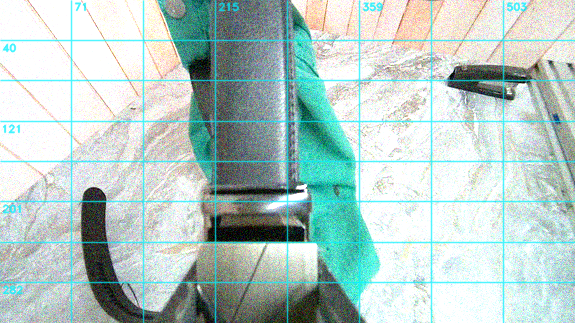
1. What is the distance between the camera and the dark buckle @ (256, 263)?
I'd estimate 0.065 m.
